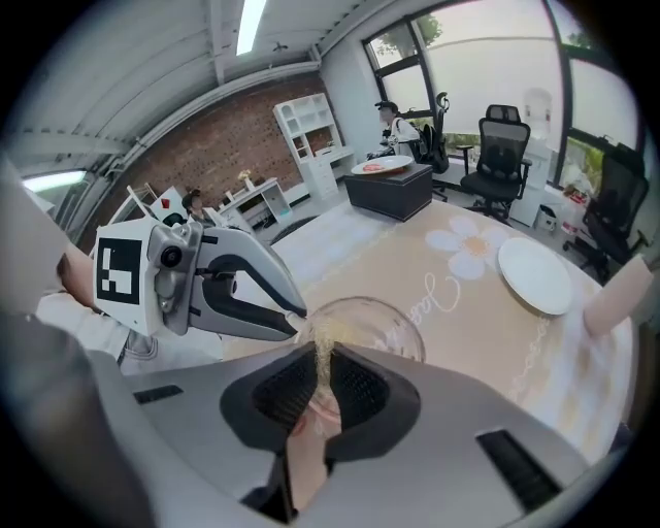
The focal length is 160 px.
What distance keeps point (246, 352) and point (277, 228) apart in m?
2.64

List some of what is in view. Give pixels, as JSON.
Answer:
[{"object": "cup", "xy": [384, 328]}]

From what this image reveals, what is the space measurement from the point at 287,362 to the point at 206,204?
337.9 cm

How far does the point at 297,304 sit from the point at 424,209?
1.248ft

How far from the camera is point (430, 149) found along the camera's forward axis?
4.178ft

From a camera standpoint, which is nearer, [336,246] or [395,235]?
[395,235]

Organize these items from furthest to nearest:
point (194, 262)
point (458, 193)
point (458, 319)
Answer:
point (458, 193) → point (458, 319) → point (194, 262)

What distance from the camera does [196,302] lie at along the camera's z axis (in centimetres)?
10.5

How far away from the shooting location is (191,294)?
10.4 centimetres

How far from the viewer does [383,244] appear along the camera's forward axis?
0.975 ft

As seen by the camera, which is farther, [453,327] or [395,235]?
[395,235]

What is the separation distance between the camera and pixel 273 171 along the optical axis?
8.692ft

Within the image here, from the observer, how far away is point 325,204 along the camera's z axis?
8.565 ft

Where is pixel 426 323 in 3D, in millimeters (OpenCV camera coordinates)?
(128, 72, 172)

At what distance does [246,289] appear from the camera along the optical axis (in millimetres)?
348

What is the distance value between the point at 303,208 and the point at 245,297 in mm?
2780

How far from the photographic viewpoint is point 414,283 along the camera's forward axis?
0.22 meters

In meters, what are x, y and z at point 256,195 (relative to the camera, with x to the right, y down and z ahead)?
(-1.275, -1.320, 2.572)
